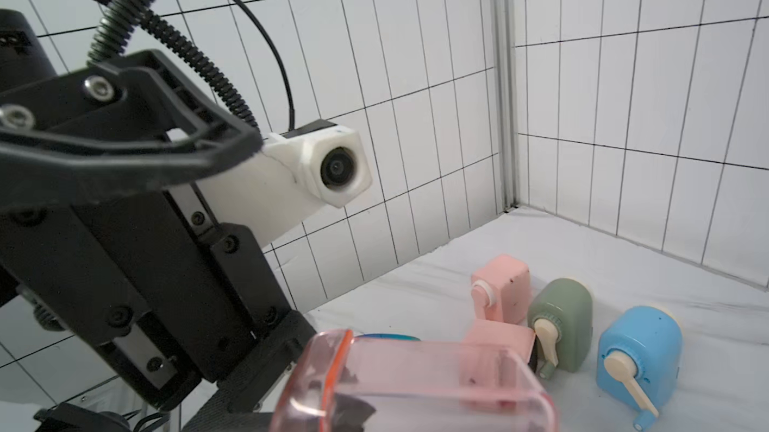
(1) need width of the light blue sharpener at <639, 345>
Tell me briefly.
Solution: Around 8.9 centimeters, I'd say.
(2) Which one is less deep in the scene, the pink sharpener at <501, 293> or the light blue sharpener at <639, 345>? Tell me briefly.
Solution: Should be the light blue sharpener.
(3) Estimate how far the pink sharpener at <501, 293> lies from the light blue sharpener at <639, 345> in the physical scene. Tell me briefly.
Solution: Straight line: 15.9 centimeters.
